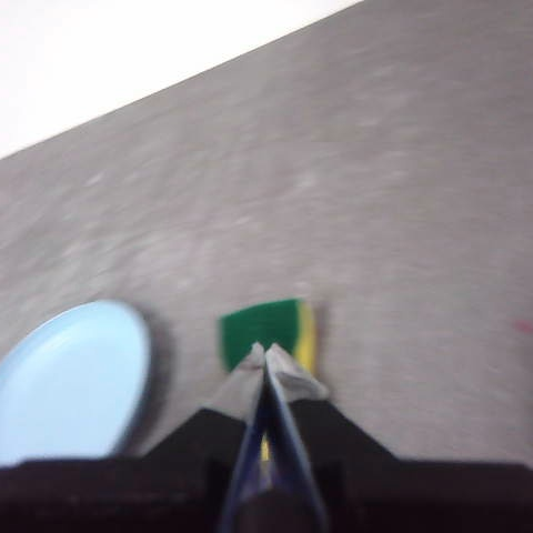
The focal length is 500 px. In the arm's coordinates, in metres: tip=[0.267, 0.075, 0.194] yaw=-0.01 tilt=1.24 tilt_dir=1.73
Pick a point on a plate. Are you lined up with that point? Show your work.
Plate: pixel (58, 389)
Spot straight below the gripper: below the picture
Error right in the picture ≈ -0.292 m
Error up in the picture ≈ 0.180 m
Picture right, in the arm's axes = (cos(yaw), sin(yaw)) = (cos(-0.01), sin(-0.01)) = (1.000, -0.010)
Picture up, in the arm's axes = (-sin(yaw), cos(yaw)) = (0.010, 1.000)
Move = error right × picture right + error up × picture up = -0.292 × (1.000, -0.010) + 0.180 × (0.010, 1.000) = (-0.290, 0.183) m
Goal = tip + move = (0.267, 0.075) + (-0.290, 0.183) = (-0.023, 0.258) m
Length of the move = √((-0.290)² + 0.183²) = 0.343 m
Lined up (within 0.02 m)? 0.343 ≥ 0.02, so no
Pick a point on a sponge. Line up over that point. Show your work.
Sponge: pixel (263, 331)
Spot straight below the gripper: below the picture
Error right in the picture ≈ -0.067 m
Error up in the picture ≈ 0.143 m
Picture right, in the arm's axes = (cos(yaw), sin(yaw)) = (cos(-0.01), sin(-0.01)) = (1.000, -0.010)
Picture up, in the arm's axes = (-sin(yaw), cos(yaw)) = (0.010, 1.000)
Move = error right × picture right + error up × picture up = -0.067 × (1.000, -0.010) + 0.143 × (0.010, 1.000) = (-0.066, 0.144) m
Goal = tip + move = (0.267, 0.075) + (-0.066, 0.144) = (0.201, 0.219) m
Length of the move = √((-0.066)² + 0.144²) = 0.158 m
Already lined up (within 0.02 m)? 0.158 ≥ 0.02, so no
